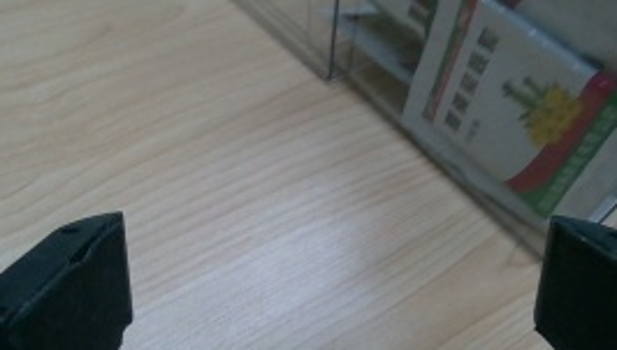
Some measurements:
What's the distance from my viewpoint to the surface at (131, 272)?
17.4 cm.

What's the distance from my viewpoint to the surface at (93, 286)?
8.1 cm.

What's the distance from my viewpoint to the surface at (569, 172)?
16.3 cm.

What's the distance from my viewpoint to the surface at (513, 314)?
17.4 cm.

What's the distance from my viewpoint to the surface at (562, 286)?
8.8 cm.

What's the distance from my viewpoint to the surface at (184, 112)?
23.2 cm.

